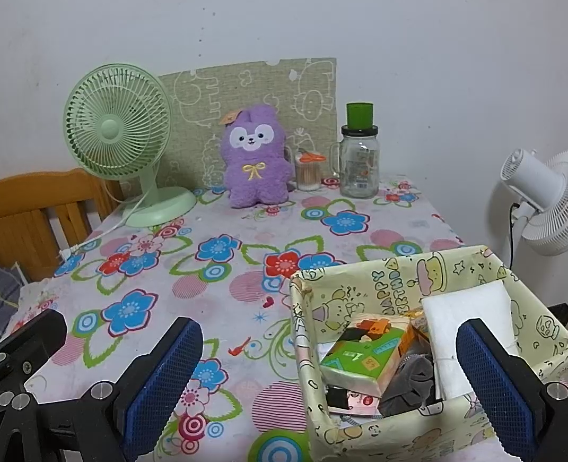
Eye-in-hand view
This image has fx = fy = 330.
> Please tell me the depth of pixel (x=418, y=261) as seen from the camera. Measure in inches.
It's roughly 11.1in from the lens.
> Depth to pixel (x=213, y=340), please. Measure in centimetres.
35.1cm, roughly.
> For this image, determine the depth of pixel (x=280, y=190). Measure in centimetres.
Approximately 65.4cm.
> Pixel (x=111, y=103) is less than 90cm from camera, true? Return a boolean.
true
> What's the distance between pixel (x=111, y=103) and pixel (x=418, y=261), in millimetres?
532mm or so.
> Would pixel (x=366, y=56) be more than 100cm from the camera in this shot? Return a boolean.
false
